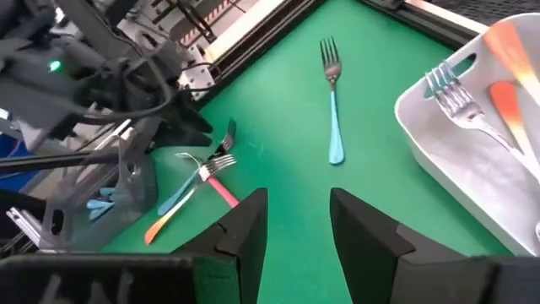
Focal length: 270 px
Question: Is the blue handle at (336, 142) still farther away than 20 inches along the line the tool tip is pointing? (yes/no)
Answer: No.

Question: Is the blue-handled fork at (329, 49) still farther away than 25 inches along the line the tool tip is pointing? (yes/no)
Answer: No.

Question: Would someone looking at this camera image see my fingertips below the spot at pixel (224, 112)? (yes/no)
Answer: Yes.

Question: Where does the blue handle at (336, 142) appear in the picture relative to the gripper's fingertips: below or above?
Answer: Above.

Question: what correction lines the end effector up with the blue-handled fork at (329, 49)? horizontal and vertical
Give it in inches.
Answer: Right: 3.3 inches; up: 2.3 inches.

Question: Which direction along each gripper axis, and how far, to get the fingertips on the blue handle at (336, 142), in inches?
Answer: Right: 2.9 inches; down: 2.2 inches; forward: 9.8 inches.

